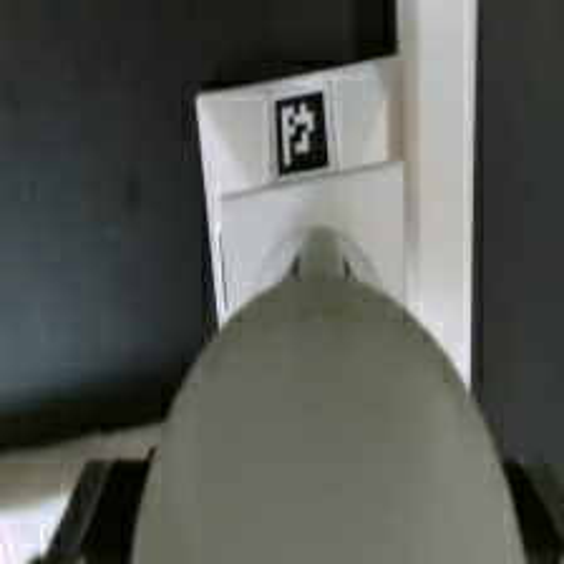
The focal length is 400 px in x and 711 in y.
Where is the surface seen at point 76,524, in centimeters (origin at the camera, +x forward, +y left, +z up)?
(8.4, 4.4, -2.9)

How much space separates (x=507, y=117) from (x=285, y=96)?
0.322 feet

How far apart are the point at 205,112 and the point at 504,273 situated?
14.3 centimetres

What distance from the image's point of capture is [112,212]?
182mm

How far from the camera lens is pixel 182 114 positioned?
17.4 centimetres

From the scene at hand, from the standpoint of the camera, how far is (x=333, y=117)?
0.16 meters

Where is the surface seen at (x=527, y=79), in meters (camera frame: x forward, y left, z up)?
(0.173, -0.104, 0.048)

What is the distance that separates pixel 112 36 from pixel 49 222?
0.187 feet

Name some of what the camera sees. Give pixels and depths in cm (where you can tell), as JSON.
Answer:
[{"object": "white rail", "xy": [439, 152], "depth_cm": 14.7}, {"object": "dark worktop", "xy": [101, 227], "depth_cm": 18.3}, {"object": "bulb", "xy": [315, 416]}]

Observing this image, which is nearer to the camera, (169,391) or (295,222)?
(295,222)

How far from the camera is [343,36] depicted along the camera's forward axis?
6.66 inches

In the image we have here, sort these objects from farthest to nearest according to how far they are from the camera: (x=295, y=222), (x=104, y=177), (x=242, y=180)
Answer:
(x=104, y=177), (x=242, y=180), (x=295, y=222)

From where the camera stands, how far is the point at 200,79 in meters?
0.17

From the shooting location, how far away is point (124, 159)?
0.583 ft

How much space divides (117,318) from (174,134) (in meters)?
0.06

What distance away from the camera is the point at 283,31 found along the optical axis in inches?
6.64

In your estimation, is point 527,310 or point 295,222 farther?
point 527,310

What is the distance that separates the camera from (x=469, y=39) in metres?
0.14
